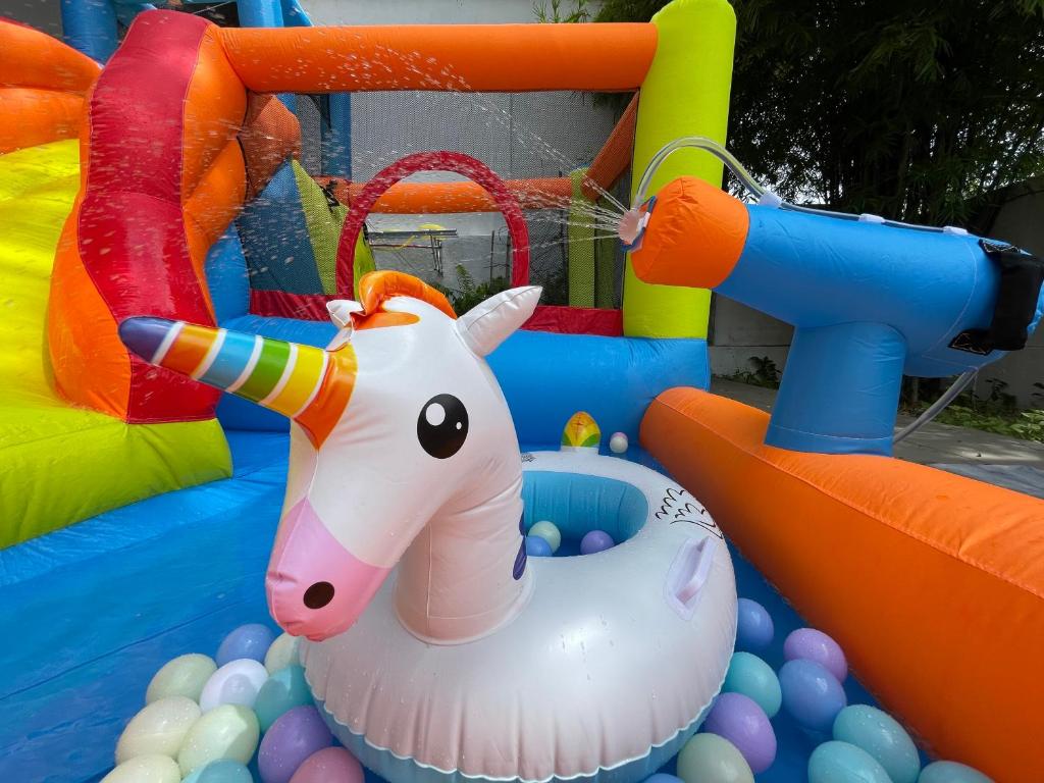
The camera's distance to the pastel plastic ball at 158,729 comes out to 42.7 cm.
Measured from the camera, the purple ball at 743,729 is 42.7 cm away.
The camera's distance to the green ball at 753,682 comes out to 46.7 cm.
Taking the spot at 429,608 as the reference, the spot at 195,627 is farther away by 18.1 cm.
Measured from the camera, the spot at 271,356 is 31.4 cm away.
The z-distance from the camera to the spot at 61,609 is 58.7 cm.
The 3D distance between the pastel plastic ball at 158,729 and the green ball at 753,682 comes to 40.8 cm.
